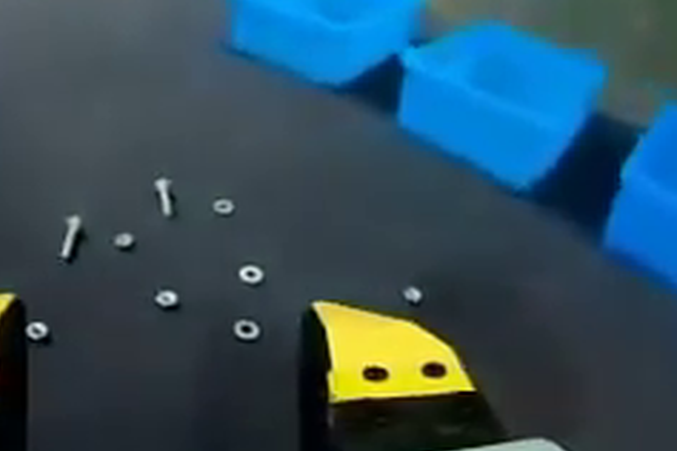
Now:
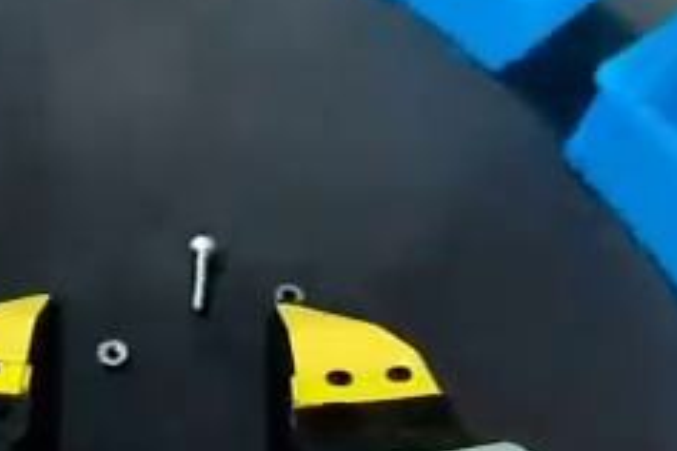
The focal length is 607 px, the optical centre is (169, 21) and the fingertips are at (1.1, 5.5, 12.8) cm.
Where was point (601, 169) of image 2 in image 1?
[426, 125]
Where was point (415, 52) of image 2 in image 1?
[284, 93]
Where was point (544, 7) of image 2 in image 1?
[369, 35]
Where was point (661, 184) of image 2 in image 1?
[475, 122]
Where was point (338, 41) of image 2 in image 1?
[226, 98]
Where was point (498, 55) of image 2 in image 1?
[340, 76]
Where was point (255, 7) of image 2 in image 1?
[162, 75]
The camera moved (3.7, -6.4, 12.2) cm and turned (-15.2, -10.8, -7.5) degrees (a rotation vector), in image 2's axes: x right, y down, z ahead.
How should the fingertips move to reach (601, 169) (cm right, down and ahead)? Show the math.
Same point in image 1: (426, 125)
Lens distortion: too large to triangulate
Estimated depth ≈ 21.7 cm
Right of the camera ≈ 19.4 cm
Down from the camera ≈ 6.7 cm
Offset = (right, down, depth) − fingertips = (19.4, 6.7, 21.7) − (1.1, 5.5, 12.8) = (18.3, 1.2, 8.9) cm
Would closing now pinch that exact spot? no
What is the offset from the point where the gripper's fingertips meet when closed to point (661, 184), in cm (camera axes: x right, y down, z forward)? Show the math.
Same point in image 1: (475, 122)
Lens distortion: too large to triangulate
Estimated depth ≈ 18.5 cm
Right of the camera ≈ 20.6 cm
Down from the camera ≈ 6.8 cm
Offset = (right, down, depth) − fingertips = (20.6, 6.8, 18.5) − (1.1, 5.5, 12.8) = (19.5, 1.3, 5.7) cm
Would closing now pinch that exact spot? no
